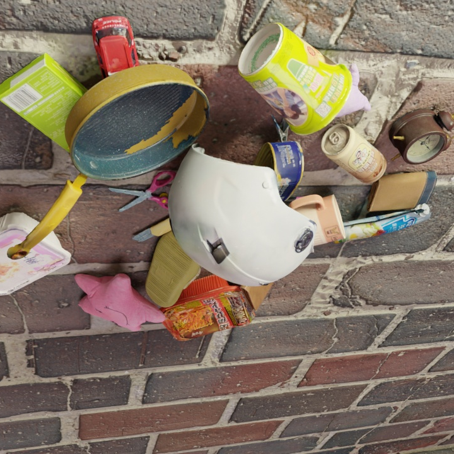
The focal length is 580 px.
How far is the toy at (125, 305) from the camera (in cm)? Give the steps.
Edge pixels: (75, 280), (165, 316)
Real size ≈ 19.3 cm
Apparent size = √((165 − 75)² + (316 − 280)²) = 97 px
Depth = focal length × real size ÷ apparent size = 580 × 19.3 ÷ 97 = 115.4 cm
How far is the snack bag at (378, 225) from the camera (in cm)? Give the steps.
Edge pixels: (344, 233), (431, 212)
Real size ≈ 17.1 cm
Apparent size = √((431 − 344)² + (233 − 212)²) = 89 px
Depth = focal length × real size ÷ apparent size = 580 × 17.1 ÷ 89 = 111.4 cm
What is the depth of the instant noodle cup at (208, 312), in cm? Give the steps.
Edge pixels: (162, 322), (250, 299)
Real size ≈ 19.3 cm
Apparent size = √((250 − 162)² + (322 − 299)²) = 91 px
Depth = focal length × real size ÷ apparent size = 580 × 19.3 ÷ 91 = 123.0 cm
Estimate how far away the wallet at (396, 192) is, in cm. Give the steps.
Edge pixels: (369, 194), (433, 189)
Real size ≈ 12.0 cm
Apparent size = √((433 − 369)² + (194 − 189)²) = 64 px
Depth = focal length × real size ÷ apparent size = 580 × 12.0 ÷ 64 = 108.8 cm
